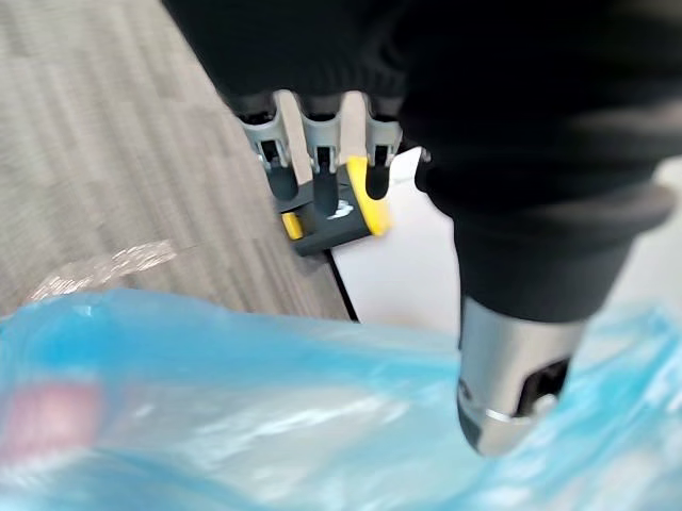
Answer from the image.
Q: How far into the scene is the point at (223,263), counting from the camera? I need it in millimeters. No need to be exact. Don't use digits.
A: One thousand twenty-three millimetres.
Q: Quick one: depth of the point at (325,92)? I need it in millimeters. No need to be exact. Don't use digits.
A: Seventy-nine millimetres.
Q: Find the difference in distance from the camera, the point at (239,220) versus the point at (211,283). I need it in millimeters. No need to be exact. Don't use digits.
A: One hundred ninety-seven millimetres.
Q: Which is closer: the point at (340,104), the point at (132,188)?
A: The point at (340,104).
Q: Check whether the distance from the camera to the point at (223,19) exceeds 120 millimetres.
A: Nope.
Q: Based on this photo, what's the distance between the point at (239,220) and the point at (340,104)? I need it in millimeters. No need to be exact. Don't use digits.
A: One thousand one hundred one millimetres.
